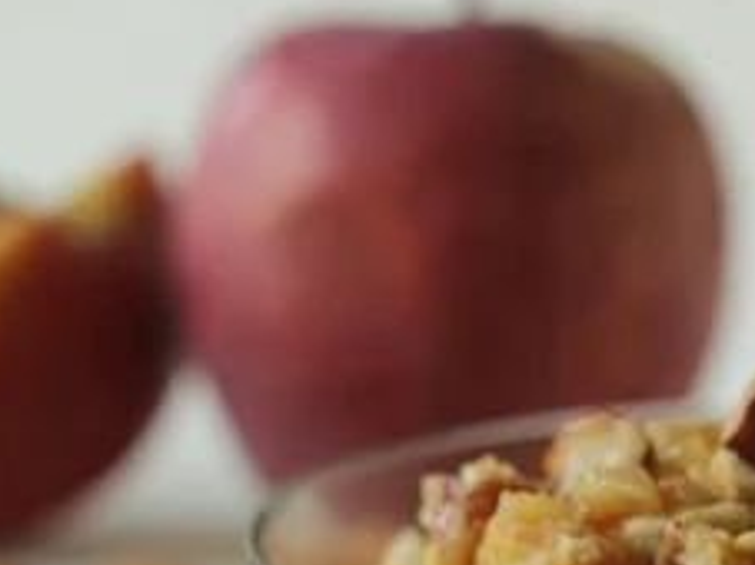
1. The red apple located at [440, 234] closer than 40 centimetres to the lens?
No
2. The spot at [630, 317] closer than 100 centimetres to the lens?
Yes
3. The spot at [244, 357] closer than 200 centimetres to the lens?
Yes
4. The spot at [51, 274] closer than 30 centimetres to the lens?
No
5. The spot at [600, 450] closer than 80 centimetres to the lens?
Yes
